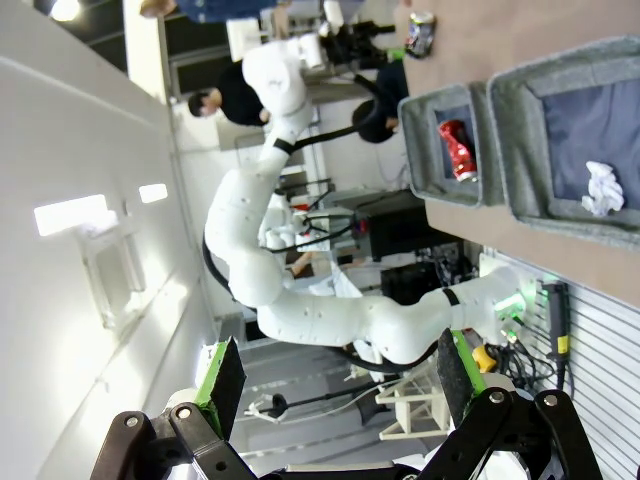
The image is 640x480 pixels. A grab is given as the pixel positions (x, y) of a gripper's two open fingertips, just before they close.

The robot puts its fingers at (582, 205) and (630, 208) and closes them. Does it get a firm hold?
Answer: No

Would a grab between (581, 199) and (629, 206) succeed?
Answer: No

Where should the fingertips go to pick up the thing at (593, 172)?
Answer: [[584, 176], [629, 182]]

